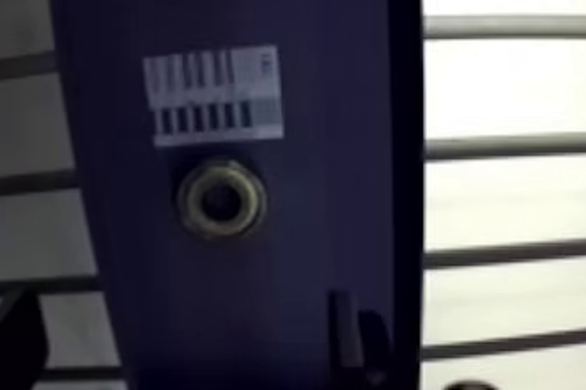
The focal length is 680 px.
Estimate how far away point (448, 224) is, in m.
0.283
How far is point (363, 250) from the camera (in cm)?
28.0
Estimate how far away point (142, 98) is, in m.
0.249
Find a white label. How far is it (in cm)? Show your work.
Location: (213, 89)
Edge pixels: (149, 101), (280, 91)
Span in the image = sqrt((280 - 149)^2 + (101 - 91)^2) = 131 px
Real span ≈ 5.0 cm
Distance from the camera = focal length * real span / span in the image = 680 * 5.0 / 131 = 26.0 cm
